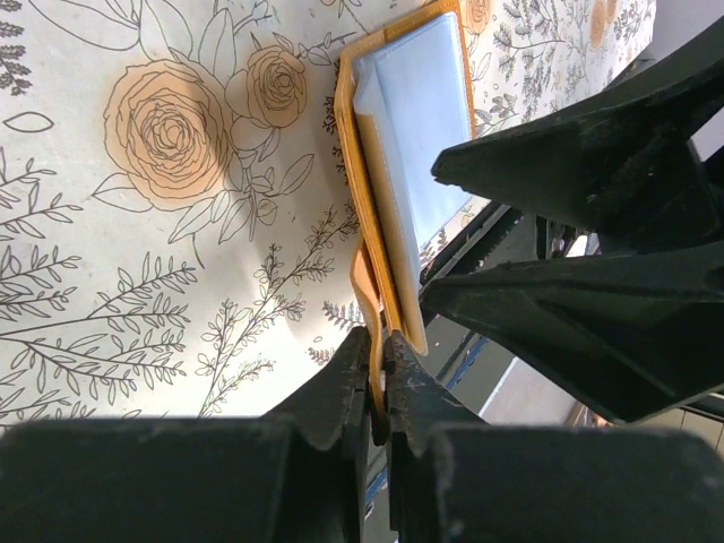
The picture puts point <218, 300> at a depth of 16 cm.
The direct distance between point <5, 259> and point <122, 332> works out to 4 cm.
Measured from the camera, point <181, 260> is 15 cm away.
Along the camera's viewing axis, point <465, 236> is 30 cm out.
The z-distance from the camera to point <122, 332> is 14 cm.
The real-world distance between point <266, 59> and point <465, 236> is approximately 18 cm.
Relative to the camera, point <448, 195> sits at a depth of 26 cm.
